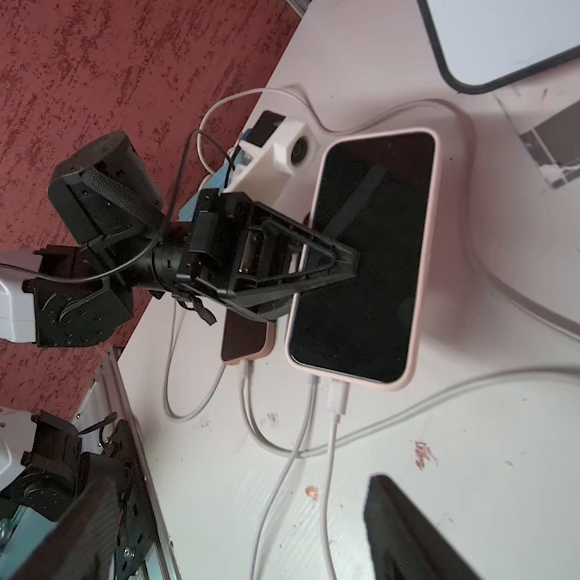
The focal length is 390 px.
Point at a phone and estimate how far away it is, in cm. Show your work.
Position in the image: (378, 304)
Opposite edges: (345, 382), (389, 130)
Apparent span = √((389 - 345)² + (382 - 130)²) = 256 px
Actual span ≈ 15.0 cm
Distance from the camera = focal length × actual span / apparent span = 390 × 15.0 / 256 = 22.9 cm
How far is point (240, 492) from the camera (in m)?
0.356
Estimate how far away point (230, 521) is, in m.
0.352
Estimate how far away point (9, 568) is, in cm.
70.5
